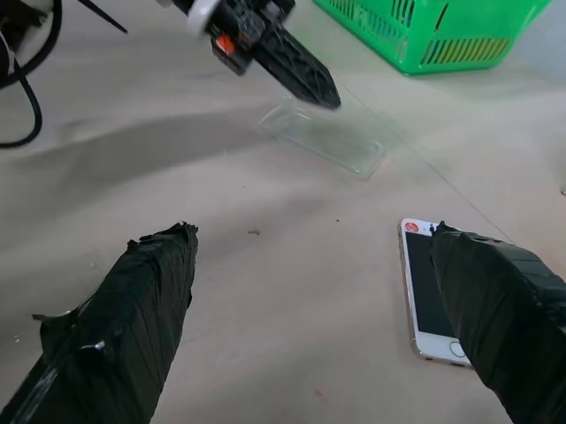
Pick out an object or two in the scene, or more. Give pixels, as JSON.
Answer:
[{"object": "clear plastic phone case", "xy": [329, 140]}]

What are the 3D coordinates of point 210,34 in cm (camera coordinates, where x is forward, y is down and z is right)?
(23.8, -12.2, -4.7)

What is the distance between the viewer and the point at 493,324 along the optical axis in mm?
71

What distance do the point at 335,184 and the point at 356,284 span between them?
9.7 cm

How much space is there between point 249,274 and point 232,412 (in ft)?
0.272

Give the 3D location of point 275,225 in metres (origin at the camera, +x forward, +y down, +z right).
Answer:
(0.260, 0.010, -0.002)

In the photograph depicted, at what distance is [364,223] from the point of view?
273 mm

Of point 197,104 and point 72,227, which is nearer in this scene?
point 72,227

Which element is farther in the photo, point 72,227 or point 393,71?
point 393,71

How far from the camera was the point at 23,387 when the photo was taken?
0.173 feet

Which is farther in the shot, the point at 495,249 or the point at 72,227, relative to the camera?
the point at 72,227

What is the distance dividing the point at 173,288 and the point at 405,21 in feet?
1.574

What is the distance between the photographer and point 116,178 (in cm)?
27.3

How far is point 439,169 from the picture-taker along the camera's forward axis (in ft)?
1.096

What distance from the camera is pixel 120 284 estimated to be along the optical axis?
0.213 feet

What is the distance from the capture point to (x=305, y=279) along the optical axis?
233 mm

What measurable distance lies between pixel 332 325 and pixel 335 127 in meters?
0.214

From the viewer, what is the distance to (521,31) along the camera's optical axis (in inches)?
19.93
